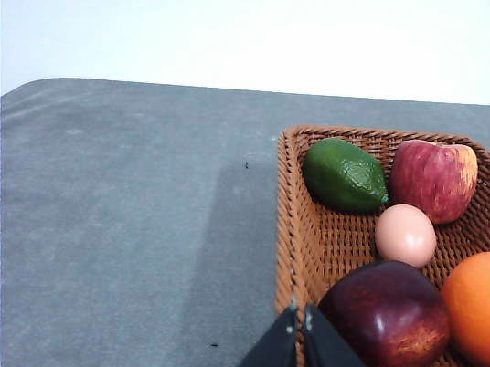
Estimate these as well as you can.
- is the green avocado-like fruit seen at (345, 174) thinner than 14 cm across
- Yes.
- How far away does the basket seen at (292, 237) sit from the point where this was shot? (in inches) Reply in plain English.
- Along the camera's viewing axis, the basket seen at (292, 237) is 9.7 in out.
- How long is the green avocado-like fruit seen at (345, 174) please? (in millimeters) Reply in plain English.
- Along its longest axis, the green avocado-like fruit seen at (345, 174) measures 82 mm.
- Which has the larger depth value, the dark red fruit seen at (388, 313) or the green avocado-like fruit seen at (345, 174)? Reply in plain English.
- When the dark red fruit seen at (388, 313) and the green avocado-like fruit seen at (345, 174) are compared by camera distance, the farther is the green avocado-like fruit.
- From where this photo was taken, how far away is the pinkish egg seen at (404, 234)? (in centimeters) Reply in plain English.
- The camera is separated from the pinkish egg seen at (404, 234) by 29.2 cm.
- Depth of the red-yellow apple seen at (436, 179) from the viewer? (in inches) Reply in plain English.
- The camera sees the red-yellow apple seen at (436, 179) at a depth of 13.0 in.
